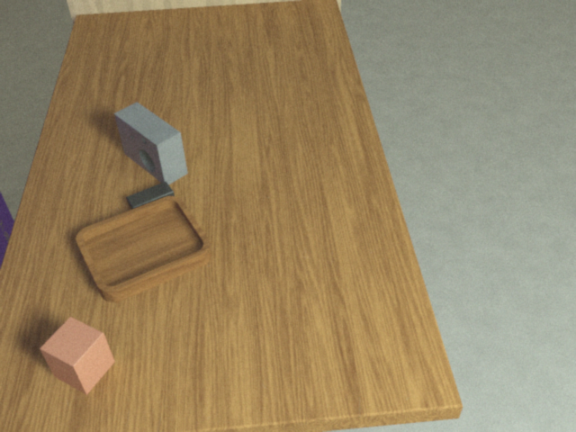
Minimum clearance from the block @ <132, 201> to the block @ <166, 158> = 0.6 centimeters
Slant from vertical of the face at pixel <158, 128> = 90°
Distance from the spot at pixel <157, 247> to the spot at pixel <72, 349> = 20.5 centimeters
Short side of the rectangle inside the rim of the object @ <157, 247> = 11.0 centimeters
